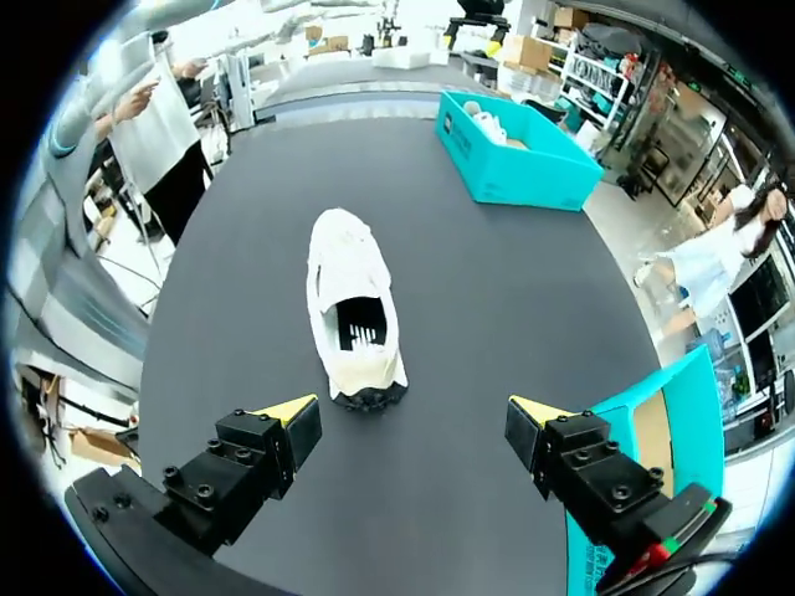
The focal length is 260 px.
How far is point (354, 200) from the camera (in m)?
0.466
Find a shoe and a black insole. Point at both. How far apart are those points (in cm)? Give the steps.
Shoe: at (349, 279), depth ≈ 25.7 cm
Black insole: at (363, 313), depth ≈ 31.0 cm
Difference in the image plane ≈ 3.6 cm
Depth difference = 31.0 − 25.7 = 5.3 cm
Straight-line distance = √(difference in the image plane² + depth difference²) = √(3.6² + 5.3²) = 6.4 cm
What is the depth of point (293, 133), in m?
0.625
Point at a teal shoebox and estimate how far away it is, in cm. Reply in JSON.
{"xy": [550, 174], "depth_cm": 43.0}
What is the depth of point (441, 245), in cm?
42.6
